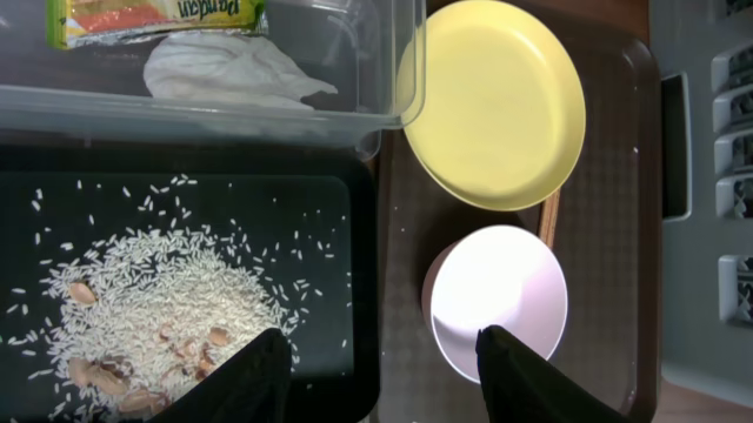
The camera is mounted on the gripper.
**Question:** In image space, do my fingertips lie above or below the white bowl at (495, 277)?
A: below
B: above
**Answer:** A

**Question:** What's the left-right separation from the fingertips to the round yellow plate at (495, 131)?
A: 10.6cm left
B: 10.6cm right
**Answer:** B

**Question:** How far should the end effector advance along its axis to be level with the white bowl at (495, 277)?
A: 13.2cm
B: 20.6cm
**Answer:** B

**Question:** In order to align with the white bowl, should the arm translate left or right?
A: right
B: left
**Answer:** A

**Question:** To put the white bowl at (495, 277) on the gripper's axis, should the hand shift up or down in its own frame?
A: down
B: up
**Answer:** A

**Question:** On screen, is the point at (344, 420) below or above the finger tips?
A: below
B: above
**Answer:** A

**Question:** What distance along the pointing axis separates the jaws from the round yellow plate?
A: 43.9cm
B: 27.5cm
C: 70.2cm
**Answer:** B

